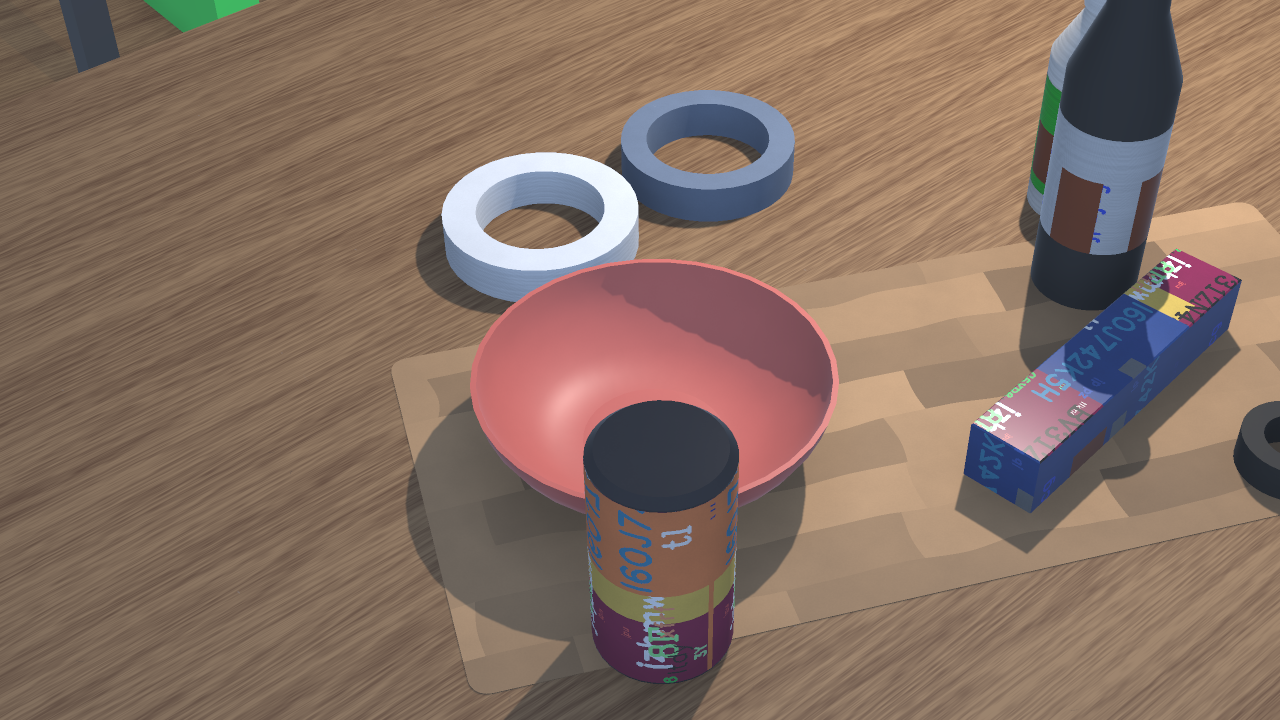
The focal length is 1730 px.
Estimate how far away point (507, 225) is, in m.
1.046
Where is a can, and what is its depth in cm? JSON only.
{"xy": [661, 539], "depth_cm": 71.8}
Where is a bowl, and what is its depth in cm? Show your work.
Pixel: (650, 354)
Edges: (471, 391), (838, 377)
Span in the image = √((838 - 471)² + (391 - 377)²) = 367 px
True span ≈ 18.5 cm
Depth = focal length × true span / span in the image = 1730 × 18.5 / 367 = 87.2 cm
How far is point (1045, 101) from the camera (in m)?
1.007
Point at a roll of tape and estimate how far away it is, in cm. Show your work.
Pixel: (708, 189)
Edges: (621, 155), (793, 155)
Span in the image = 793 - 621 = 172 px
True span ≈ 10.5 cm
Depth = focal length × true span / span in the image = 1730 × 10.5 / 172 = 105.6 cm
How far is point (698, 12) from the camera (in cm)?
122.8
